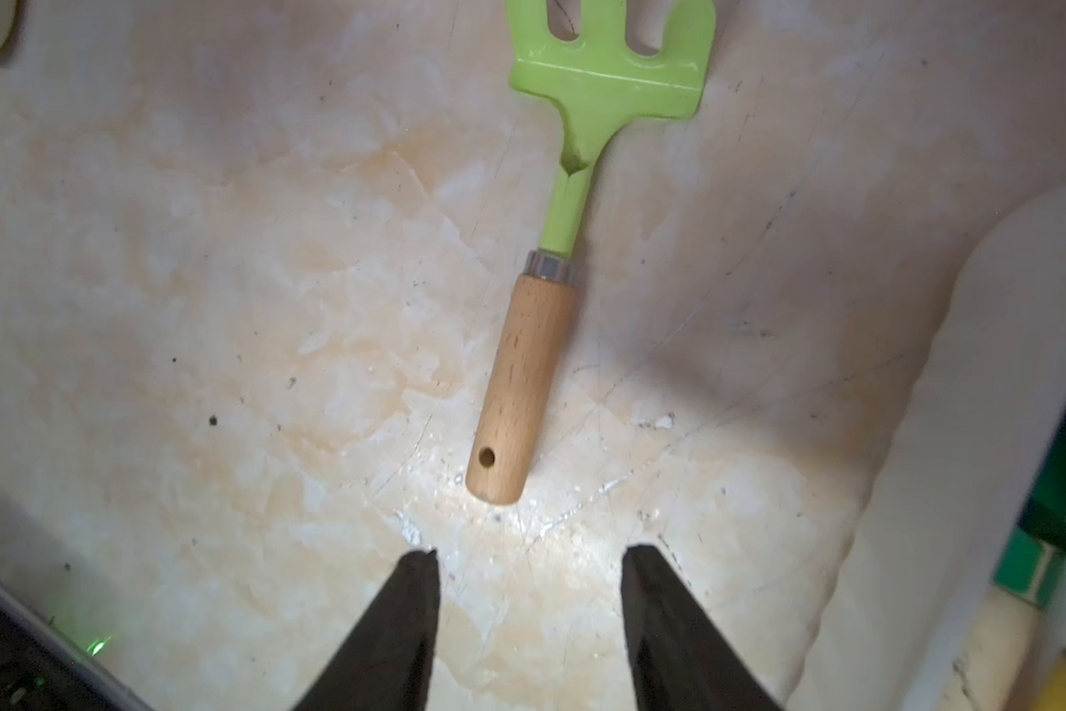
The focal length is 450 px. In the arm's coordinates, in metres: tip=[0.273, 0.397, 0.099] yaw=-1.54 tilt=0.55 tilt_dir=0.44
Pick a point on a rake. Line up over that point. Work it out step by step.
Rake: at (548, 281)
Spot straight below the gripper: (579, 472)
Offset right in the image ≈ -0.008 m
Offset up in the image ≈ 0.068 m
Image right, in the arm's axes = (cos(yaw), sin(yaw)) = (cos(-1.54), sin(-1.54)) = (0.031, -1.000)
Image up, in the arm's axes = (-sin(yaw), cos(yaw)) = (1.000, 0.031)
Move = offset right * image right + offset up * image up = -0.008 * (0.031, -1.000) + 0.068 * (1.000, 0.031) = (0.068, 0.010) m
New position = tip + move = (0.273, 0.397) + (0.068, 0.010) = (0.341, 0.407) m
Length of the move = sqrt(0.068^2 + 0.010^2) = 0.069 m
Already lined up (within 0.02 m)? 0.069 >= 0.02, so no
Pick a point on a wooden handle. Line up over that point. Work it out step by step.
Wooden handle: at (518, 385)
Spot straight below the gripper: (579, 472)
Offset right in the image ≈ -0.018 m
Offset up in the image ≈ 0.034 m
Image right, in the arm's axes = (cos(yaw), sin(yaw)) = (cos(-1.54), sin(-1.54)) = (0.031, -1.000)
Image up, in the arm's axes = (-sin(yaw), cos(yaw)) = (1.000, 0.031)
Move = offset right * image right + offset up * image up = -0.018 * (0.031, -1.000) + 0.034 * (1.000, 0.031) = (0.033, 0.019) m
New position = tip + move = (0.273, 0.397) + (0.033, 0.019) = (0.306, 0.416) m
Length of the move = sqrt(0.033^2 + 0.019^2) = 0.038 m
Already lined up (within 0.02 m)? 0.038 >= 0.02, so no
